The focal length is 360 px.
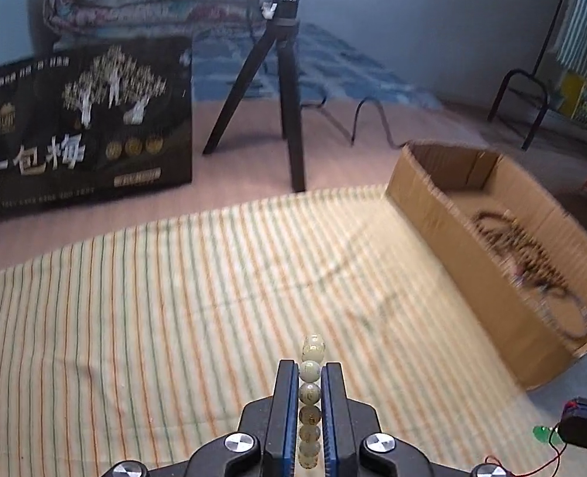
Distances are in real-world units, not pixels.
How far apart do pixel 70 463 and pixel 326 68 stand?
34.43 inches

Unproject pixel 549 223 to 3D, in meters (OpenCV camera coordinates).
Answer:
(0.291, -0.026, 0.339)

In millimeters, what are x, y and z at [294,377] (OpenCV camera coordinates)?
(0, 43, 106)

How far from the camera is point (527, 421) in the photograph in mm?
202

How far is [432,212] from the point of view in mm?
302

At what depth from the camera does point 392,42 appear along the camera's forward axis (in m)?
1.597

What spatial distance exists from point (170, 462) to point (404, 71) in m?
1.987

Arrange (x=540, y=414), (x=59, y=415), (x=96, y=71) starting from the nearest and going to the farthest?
(x=59, y=415)
(x=540, y=414)
(x=96, y=71)

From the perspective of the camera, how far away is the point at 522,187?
369 mm

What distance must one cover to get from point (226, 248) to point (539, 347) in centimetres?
25.2

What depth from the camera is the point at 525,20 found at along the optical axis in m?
1.556

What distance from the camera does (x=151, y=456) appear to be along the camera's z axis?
0.163 metres

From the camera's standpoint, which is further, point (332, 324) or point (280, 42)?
point (280, 42)

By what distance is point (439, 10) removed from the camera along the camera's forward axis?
1.489 m

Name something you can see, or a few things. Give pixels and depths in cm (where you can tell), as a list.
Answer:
- black printed bag (83, 129): 28.1 cm
- ring-light tripod (288, 87)
- pale bead bracelet (310, 403)
- striped cloth (71, 350): 20.1 cm
- green pendant (539, 433): 19.5 cm

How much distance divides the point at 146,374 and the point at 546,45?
212.8cm

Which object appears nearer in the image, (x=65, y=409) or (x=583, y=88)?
(x=65, y=409)

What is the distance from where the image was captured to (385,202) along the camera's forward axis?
368mm
